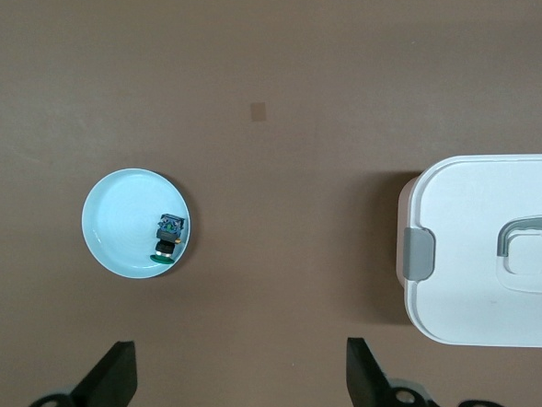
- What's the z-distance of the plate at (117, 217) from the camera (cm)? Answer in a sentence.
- The z-distance from the camera to the plate at (117, 217) is 60.6 cm.
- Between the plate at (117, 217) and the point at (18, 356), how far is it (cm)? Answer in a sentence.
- Measured point to point, the point at (18, 356) and the plate at (117, 217) are 33.1 cm apart.
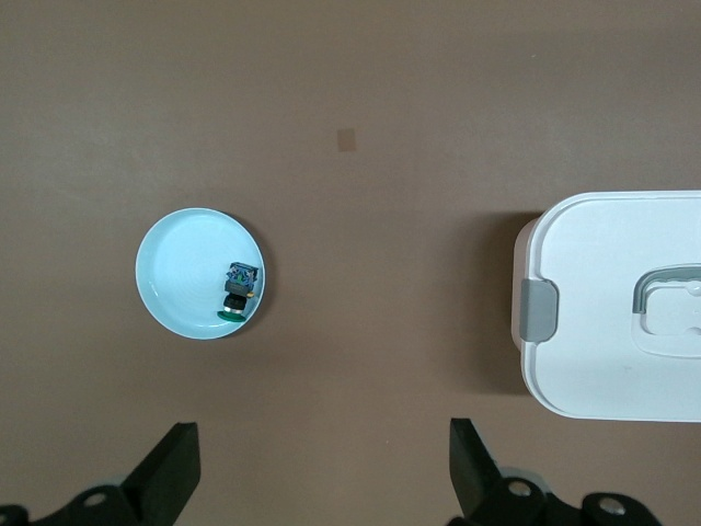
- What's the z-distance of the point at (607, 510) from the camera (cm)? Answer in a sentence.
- The z-distance from the camera to the point at (607, 510) is 9.3 cm.
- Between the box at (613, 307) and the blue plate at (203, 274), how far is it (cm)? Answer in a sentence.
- Measured point to point, the blue plate at (203, 274) and the box at (613, 307) are 51.2 cm apart.
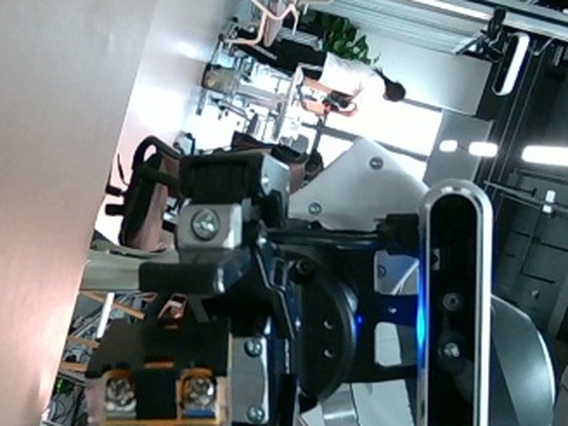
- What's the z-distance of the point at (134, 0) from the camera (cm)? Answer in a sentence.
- The z-distance from the camera to the point at (134, 0) is 133.9 cm.
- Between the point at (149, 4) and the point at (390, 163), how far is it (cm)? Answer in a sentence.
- Measured point to point, the point at (390, 163) and the point at (149, 4) are 122.6 cm apart.
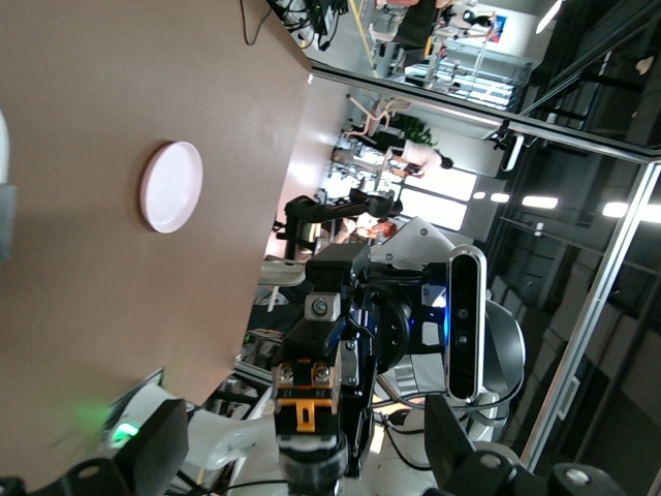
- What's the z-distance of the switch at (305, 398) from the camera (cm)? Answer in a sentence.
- The z-distance from the camera to the switch at (305, 398) is 23.1 cm.
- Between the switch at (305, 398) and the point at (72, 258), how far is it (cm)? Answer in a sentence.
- Measured point to point, the point at (72, 258) and the switch at (305, 398) are 55.3 cm apart.
